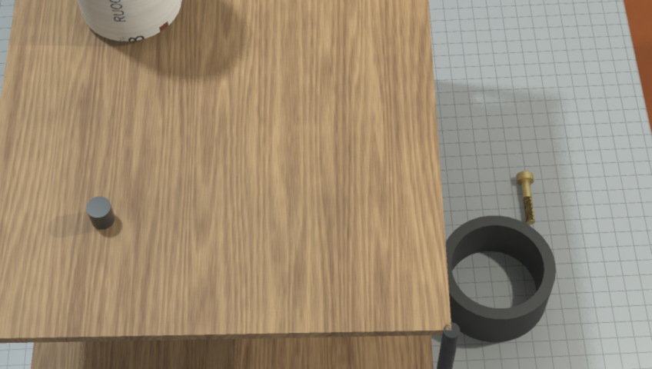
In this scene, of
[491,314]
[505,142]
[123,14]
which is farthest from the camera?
[505,142]

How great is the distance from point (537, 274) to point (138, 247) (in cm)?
41.8

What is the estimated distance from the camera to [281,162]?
743 millimetres

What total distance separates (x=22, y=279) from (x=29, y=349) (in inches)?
12.48

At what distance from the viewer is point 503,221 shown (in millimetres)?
1002

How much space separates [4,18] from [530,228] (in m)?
0.559

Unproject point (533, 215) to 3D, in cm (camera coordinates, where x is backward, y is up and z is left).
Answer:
(-104.7, -2.7, -18.2)

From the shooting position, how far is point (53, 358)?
836 mm

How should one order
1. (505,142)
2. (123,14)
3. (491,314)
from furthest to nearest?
(505,142) > (491,314) > (123,14)

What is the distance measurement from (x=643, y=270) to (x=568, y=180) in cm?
10.6

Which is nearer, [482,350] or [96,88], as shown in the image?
[96,88]

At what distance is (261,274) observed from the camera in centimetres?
70.4

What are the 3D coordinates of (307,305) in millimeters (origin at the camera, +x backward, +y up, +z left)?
(-694, -70, 10)

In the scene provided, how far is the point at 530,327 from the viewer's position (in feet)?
3.277

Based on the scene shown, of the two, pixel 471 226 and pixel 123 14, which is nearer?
pixel 123 14

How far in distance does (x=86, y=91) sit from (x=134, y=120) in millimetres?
40

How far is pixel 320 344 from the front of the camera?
83.7cm

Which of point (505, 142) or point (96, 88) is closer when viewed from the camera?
point (96, 88)

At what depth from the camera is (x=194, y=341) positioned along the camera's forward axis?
0.840 m

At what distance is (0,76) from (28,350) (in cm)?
28.8

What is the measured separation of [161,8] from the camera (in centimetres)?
77.2

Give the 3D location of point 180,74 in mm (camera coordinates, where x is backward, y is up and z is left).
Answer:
(-777, 71, 95)

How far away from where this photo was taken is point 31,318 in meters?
0.693
